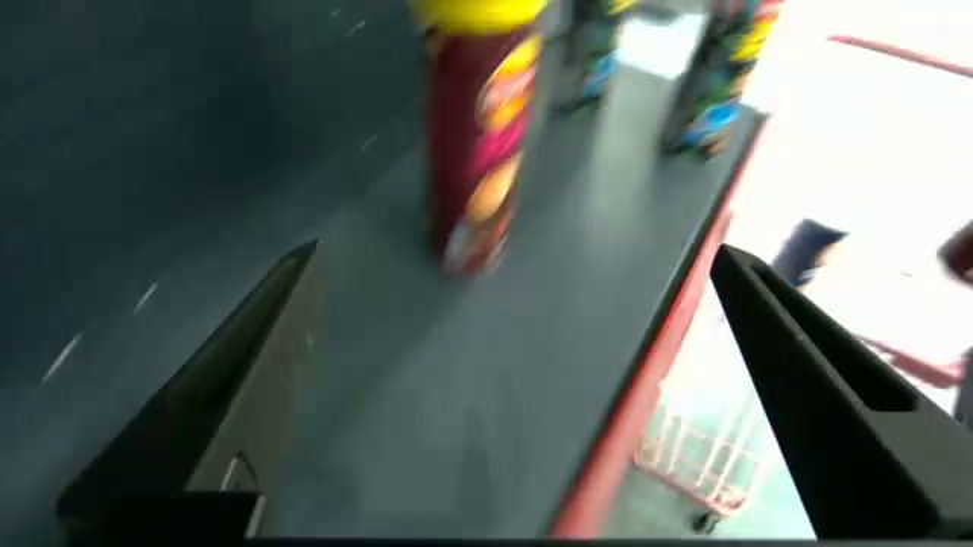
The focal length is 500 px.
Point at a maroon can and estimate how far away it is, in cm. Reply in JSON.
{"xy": [481, 66], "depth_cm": 26.7}
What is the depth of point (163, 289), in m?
0.337
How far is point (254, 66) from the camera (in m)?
0.327
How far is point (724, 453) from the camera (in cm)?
124.7
